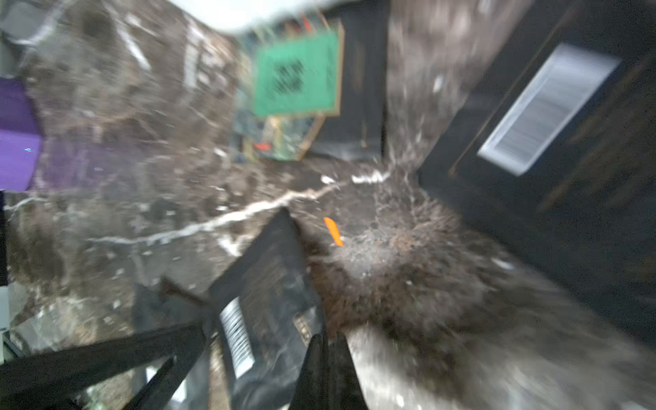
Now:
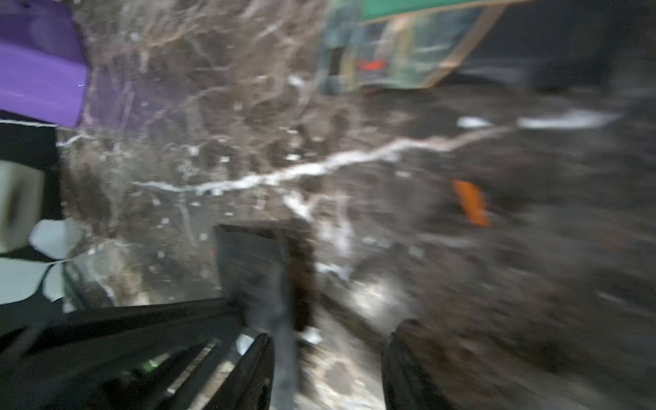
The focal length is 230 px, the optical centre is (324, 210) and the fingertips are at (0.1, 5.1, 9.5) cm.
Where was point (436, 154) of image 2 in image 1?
[312, 201]
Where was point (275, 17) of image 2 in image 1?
[202, 107]
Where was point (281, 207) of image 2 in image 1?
[217, 248]
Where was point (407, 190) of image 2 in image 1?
[298, 226]
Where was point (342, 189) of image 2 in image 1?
[257, 229]
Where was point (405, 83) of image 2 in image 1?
[284, 157]
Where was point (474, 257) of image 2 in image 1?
[340, 268]
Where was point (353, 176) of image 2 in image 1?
[264, 219]
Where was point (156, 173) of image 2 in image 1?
[110, 229]
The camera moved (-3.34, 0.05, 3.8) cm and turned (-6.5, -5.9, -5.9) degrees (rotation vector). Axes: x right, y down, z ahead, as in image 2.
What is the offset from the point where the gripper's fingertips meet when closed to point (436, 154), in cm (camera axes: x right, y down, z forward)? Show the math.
Same point in image 1: (312, 201)
Lens distortion: small
With the camera's turn undone = (312, 201) rotated by (6.5, 5.9, 5.9) degrees = (338, 175)
Shift in x = 338 - 436 = -98 px
Pixels from centre = 338 - 324 = 14 px
Depth = (focal length * move right - pixels from centre * move ahead) / shift = (230 * (-3.34) - 14 * 3.8) / (-98) = (-768.2 - 53.2) / (-98) = -821.4 / (-98) = 8.4 cm
Right of the camera = (x - centre x) * depth / focal length = (436 - 324) * 8.4 / 230 = 4.1 cm
Down from the camera = (y - centre y) * depth / focal length = (154 - 210) * 8.4 / 230 = -2.0 cm
Offset = (right, down, depth) - fingertips = (4.1, -2.0, 8.4) - (0.1, 5.1, 9.5) = (4.0, -7.1, -1.1) cm
Would closing now pinch that exact spot? no
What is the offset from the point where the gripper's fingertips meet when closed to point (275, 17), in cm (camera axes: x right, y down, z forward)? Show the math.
Same point in image 1: (202, 107)
Lens distortion: small
With the camera's turn undone = (202, 107) rotated by (6.5, 5.9, 5.9) degrees = (237, 68)
Shift in y = 68 - 17 = 51 px
Pixels from centre = 68 - 210 = -142 px
Depth = (focal length * move down - pixels from centre * move ahead) / shift = (230 * 0.05 - (-142) * 3.8) / 51 = (11.5 - (-539.6)) / 51 = 551.1 / 51 = 10.8 cm
Right of the camera ≈ -2.3 cm
Down from the camera ≈ -8.4 cm
Offset = (right, down, depth) - fingertips = (-2.3, -8.4, 10.8) - (0.1, 5.1, 9.5) = (-2.4, -13.5, 1.3) cm
Would closing now pinch that exact spot? no
